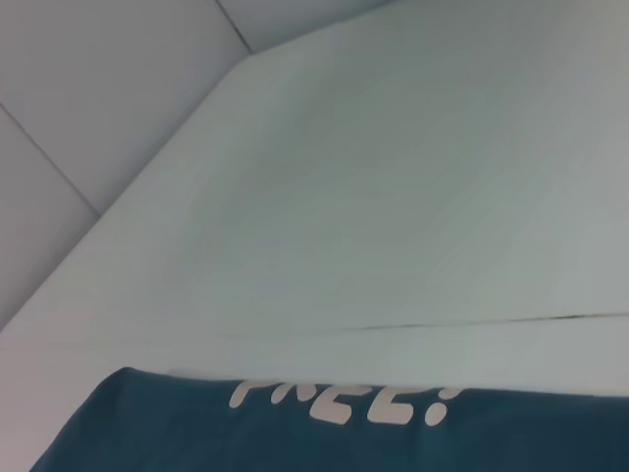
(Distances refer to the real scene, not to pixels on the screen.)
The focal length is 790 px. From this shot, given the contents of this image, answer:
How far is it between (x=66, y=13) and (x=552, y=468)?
888 millimetres

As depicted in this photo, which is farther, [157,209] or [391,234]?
[157,209]

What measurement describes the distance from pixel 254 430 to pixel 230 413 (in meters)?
0.035

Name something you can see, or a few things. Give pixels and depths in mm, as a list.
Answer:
- shirt (446, 466): 411 mm

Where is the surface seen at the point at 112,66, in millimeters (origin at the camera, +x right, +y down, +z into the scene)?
(-272, -229, 1090)

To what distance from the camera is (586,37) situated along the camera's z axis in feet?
2.236

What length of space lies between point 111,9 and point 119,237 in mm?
337

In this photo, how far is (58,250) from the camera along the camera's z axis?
1.025m

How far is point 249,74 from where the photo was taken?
1.168 metres

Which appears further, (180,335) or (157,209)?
(157,209)

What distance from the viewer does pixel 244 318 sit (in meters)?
0.646

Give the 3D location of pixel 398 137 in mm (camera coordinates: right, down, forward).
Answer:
(78, -92, 739)

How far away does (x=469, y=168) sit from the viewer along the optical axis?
625mm

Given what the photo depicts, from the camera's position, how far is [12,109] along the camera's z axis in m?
0.990

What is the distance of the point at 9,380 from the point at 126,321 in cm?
14.9

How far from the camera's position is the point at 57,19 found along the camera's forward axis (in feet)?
3.391

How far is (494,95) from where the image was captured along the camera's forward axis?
695 millimetres

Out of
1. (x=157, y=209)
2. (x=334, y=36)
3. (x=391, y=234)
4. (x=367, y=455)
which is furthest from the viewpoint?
(x=334, y=36)
